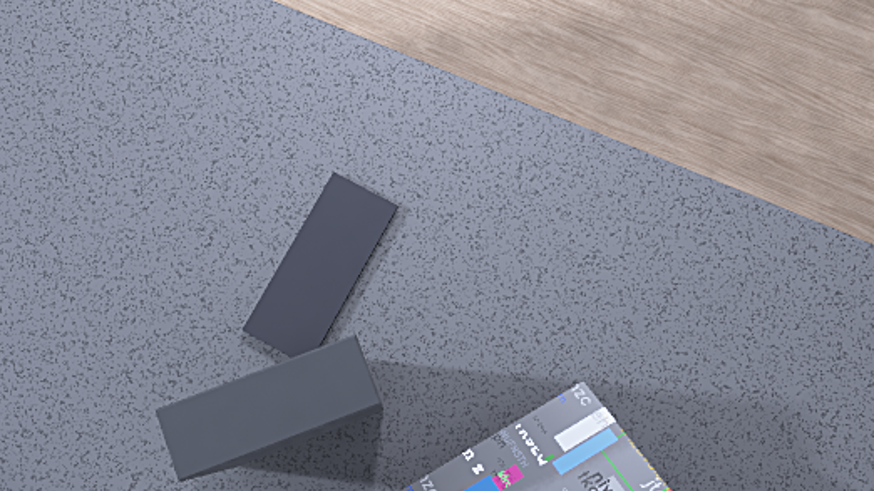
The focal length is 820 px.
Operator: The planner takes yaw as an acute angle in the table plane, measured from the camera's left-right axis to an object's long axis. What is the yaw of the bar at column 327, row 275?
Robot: 62°
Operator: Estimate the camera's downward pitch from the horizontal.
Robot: 77°
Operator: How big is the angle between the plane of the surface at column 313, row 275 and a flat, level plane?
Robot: 0°
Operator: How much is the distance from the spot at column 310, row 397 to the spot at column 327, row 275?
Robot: 11.6 centimetres
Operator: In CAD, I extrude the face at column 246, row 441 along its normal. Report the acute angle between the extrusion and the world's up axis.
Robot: 0°
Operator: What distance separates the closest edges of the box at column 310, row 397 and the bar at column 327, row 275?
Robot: 0.6 centimetres
